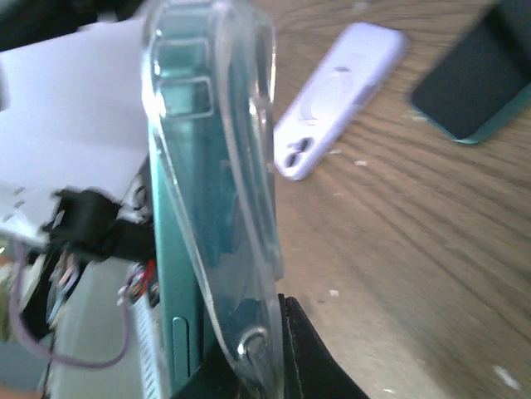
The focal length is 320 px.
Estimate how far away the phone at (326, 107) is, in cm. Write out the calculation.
Physical span: about 15.4 cm
Opposite edges: (279, 171), (385, 27)
Span in the image = sqrt((385 - 279)^2 + (171 - 27)^2) = 179 px
Depth = focal length * physical span / span in the image = 320 * 15.4 / 179 = 27.5 cm
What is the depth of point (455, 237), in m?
0.185
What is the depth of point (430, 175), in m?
0.210
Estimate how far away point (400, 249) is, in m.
0.208
